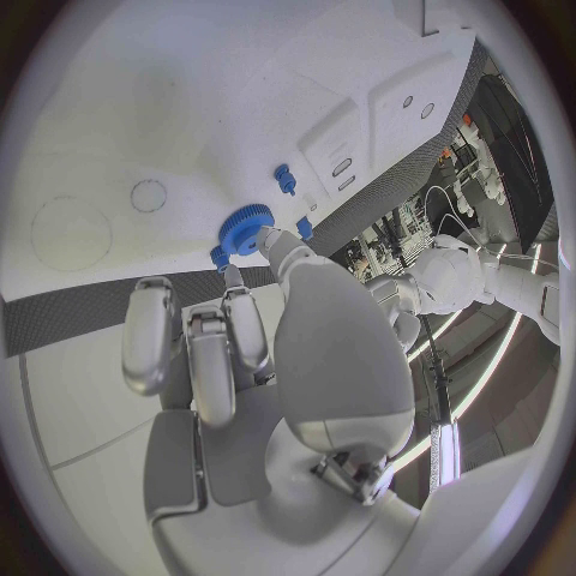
point (x=243, y=156) camera range:
9.6 centimeters.
distance camera to point (x=297, y=174):
14.0 centimeters.
point (x=390, y=174) vs point (x=393, y=151) nearer:
Point (x=393, y=151).
point (x=288, y=115) distance from lens:
8.3 centimeters.
farther of point (x=241, y=252) and point (x=333, y=226):
Point (x=333, y=226).
point-to-point distance point (x=241, y=252)–point (x=333, y=226):
25.6 centimeters.
